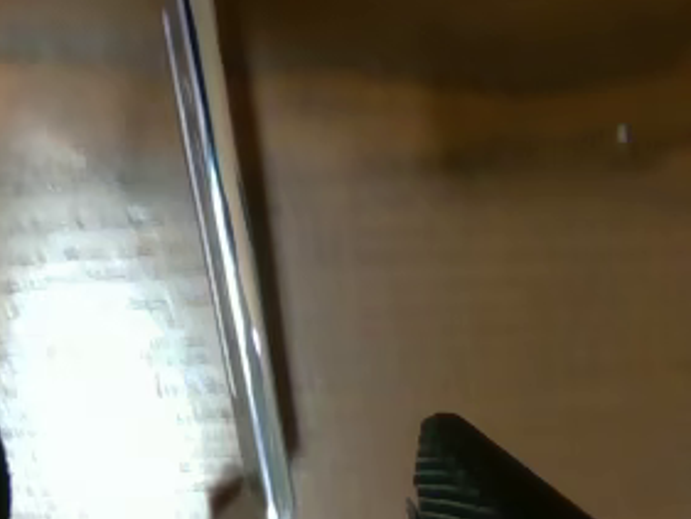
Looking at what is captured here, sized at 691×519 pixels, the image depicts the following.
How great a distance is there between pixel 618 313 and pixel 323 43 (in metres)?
0.070

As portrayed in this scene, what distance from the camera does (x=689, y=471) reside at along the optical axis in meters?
0.164

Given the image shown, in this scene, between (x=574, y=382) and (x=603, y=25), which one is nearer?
(x=603, y=25)

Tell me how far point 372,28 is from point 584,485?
0.312 feet

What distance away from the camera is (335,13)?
0.391 ft

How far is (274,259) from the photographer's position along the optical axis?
13.4 centimetres

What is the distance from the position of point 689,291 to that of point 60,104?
109 mm

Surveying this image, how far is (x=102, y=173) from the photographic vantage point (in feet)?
0.406

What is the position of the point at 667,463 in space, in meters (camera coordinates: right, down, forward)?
(0.057, 0.037, 0.163)

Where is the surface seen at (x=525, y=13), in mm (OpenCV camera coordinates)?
(26, -37, 124)

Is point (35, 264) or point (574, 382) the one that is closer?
point (35, 264)

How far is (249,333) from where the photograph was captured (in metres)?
0.139

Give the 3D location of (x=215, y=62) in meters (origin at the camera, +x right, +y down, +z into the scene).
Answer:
(-0.020, -0.030, 0.119)

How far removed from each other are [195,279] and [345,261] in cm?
2.5

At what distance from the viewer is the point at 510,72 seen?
127mm

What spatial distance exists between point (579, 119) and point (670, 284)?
0.035m

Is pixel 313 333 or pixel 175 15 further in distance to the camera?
pixel 313 333

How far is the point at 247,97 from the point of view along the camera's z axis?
12.2cm

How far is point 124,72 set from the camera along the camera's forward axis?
11.8 cm

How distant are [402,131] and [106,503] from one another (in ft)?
0.290

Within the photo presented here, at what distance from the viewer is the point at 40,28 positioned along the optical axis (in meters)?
0.113
